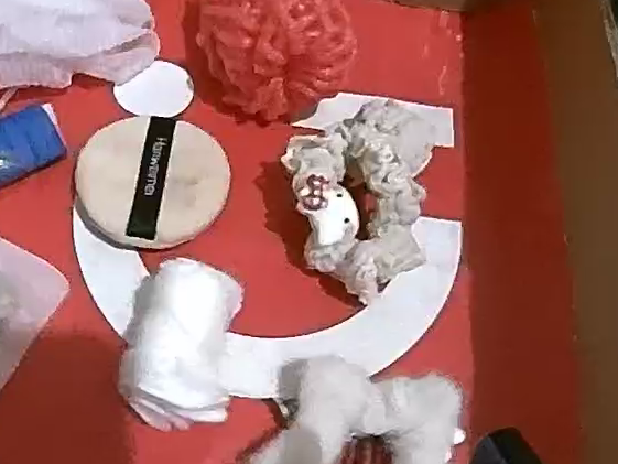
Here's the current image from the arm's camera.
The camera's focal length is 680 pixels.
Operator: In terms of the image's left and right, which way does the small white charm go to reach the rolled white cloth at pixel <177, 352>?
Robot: left
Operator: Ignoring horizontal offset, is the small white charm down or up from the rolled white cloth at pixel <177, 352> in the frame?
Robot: up
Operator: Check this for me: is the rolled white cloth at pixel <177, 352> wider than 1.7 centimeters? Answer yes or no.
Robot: Yes.
